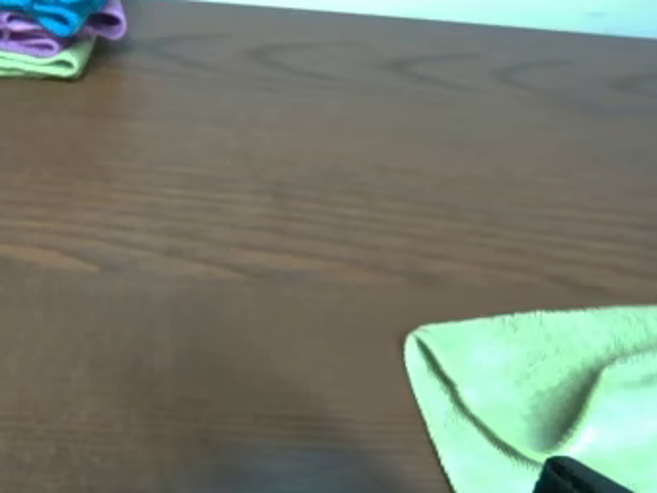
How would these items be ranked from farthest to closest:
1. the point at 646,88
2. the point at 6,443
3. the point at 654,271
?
the point at 646,88
the point at 654,271
the point at 6,443

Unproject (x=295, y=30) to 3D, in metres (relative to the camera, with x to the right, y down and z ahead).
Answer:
(-0.030, -0.188, 0.556)

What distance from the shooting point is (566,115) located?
1.697 ft

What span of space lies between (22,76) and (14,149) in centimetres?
9.1

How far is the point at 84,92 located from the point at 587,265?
341 millimetres

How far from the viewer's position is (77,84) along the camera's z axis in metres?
0.433

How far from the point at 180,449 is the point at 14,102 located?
0.283 meters

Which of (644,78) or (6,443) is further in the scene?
(644,78)

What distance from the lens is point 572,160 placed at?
467 millimetres

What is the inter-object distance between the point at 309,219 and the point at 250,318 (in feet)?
0.281

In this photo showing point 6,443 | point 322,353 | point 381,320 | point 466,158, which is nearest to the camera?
point 6,443

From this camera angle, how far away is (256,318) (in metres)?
0.303

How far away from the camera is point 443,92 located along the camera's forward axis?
514mm

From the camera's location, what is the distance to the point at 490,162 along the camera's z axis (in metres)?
0.447

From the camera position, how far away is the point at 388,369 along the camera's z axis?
0.972 ft

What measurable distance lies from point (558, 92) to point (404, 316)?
309 millimetres

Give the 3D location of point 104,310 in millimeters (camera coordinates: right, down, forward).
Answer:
(-106, 30, 288)

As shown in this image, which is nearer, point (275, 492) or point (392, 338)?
point (275, 492)

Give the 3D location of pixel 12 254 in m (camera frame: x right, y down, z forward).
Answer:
(-0.161, 0.004, 0.303)

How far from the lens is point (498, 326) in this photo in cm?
32.6

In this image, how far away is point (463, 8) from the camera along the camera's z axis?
24.89 inches

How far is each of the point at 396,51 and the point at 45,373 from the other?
412mm

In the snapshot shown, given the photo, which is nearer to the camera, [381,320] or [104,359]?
[104,359]
